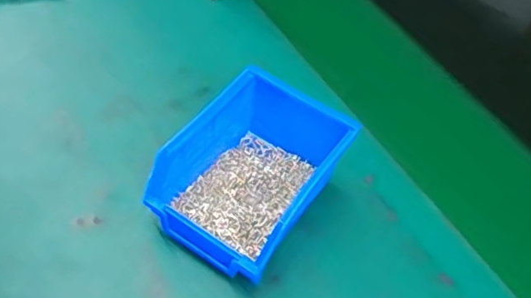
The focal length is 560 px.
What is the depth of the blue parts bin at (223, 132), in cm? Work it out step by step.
Endpoints: (295, 90), (185, 247)
Physical span ≈ 15.3 cm
Apparent span = √((295 − 185)² + (247 − 90)²) = 192 px
Distance from the camera = focal length × physical span / apparent span = 560 × 15.3 / 192 = 44.6 cm
